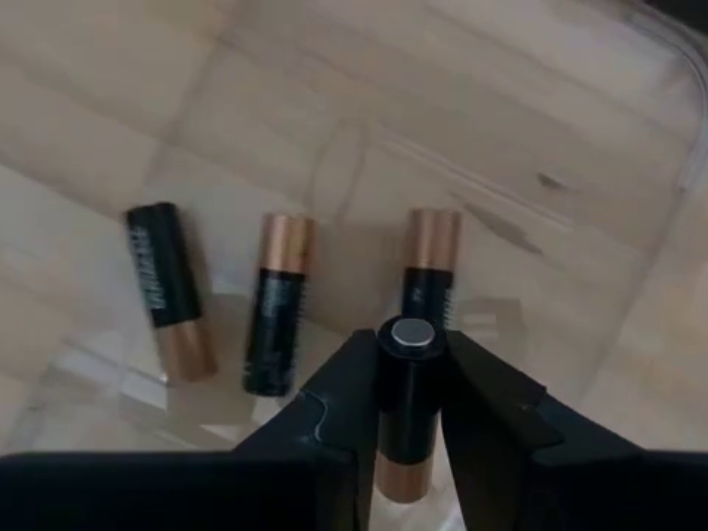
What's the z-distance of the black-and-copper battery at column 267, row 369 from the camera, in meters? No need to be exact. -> 0.13 meters
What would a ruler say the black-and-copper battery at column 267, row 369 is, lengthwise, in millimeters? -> 48 millimeters
